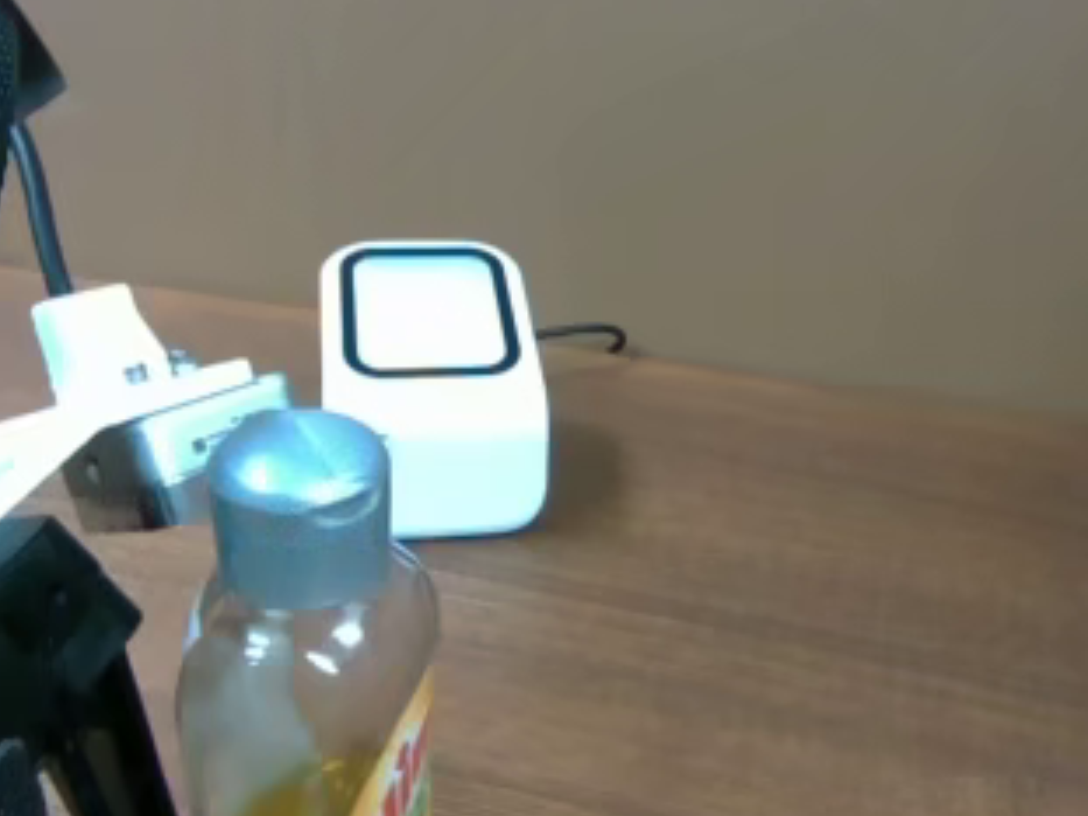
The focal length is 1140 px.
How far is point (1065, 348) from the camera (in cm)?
59.5
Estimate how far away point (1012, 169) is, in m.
0.56
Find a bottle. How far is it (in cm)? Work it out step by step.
Position in the image: (302, 698)
Edges: (179, 717), (424, 722)
Size in pixels = √((424 − 179)² + (722 − 717)²) = 245 px
Actual size ≈ 4.4 cm
Depth = focal length × actual size / size in pixels = 1140 × 4.4 / 245 = 20.5 cm
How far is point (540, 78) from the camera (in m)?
0.60
